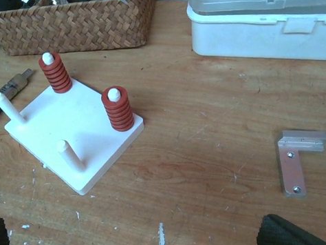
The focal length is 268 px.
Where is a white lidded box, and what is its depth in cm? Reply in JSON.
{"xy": [270, 13], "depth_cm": 31.9}
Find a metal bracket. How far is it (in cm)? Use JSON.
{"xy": [293, 159], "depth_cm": 28.7}
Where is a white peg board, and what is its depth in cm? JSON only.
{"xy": [77, 133], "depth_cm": 34.5}
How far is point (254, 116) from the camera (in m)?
0.334
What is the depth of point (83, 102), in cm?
37.3
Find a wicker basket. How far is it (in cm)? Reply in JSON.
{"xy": [77, 23], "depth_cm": 39.8}
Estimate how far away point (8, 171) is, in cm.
35.0
